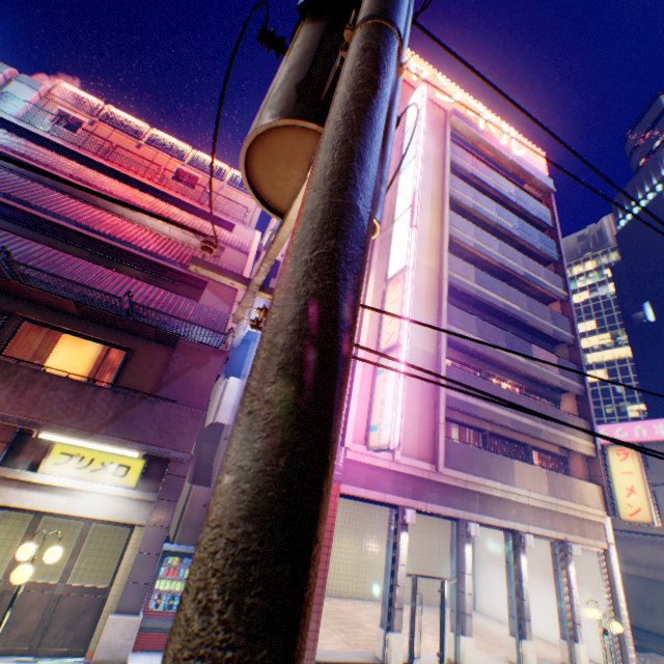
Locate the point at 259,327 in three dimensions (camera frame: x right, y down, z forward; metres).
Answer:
(-0.70, -0.05, 3.23)

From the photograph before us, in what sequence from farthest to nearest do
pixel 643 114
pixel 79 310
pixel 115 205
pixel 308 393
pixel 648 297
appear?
pixel 643 114 → pixel 648 297 → pixel 115 205 → pixel 79 310 → pixel 308 393

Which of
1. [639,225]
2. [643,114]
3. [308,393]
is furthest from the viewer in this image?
[643,114]

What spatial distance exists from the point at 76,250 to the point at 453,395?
50.4 feet

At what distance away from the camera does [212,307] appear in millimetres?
11062

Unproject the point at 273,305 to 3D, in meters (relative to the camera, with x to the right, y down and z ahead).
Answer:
(-0.12, -0.06, 0.71)

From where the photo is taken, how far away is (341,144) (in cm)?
90

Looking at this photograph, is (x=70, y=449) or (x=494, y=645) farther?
(x=494, y=645)

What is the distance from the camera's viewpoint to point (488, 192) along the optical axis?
22750 mm

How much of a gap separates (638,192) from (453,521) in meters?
73.5

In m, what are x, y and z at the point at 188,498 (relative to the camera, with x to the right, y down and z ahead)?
(-5.83, 6.76, 13.47)

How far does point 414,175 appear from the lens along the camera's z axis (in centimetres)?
1562

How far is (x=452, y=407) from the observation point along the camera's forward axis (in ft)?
45.5

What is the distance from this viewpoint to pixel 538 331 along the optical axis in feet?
65.4

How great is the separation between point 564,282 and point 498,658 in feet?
66.1

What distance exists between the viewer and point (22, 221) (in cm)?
1129

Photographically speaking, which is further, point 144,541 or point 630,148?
point 630,148

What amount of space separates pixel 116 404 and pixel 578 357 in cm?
2255

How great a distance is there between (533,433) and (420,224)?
11.5 meters

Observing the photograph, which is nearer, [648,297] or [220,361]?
[220,361]

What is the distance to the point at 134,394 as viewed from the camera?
27.1 feet

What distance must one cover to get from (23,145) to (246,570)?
65.3ft

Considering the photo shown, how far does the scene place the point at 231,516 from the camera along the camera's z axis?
1.64ft
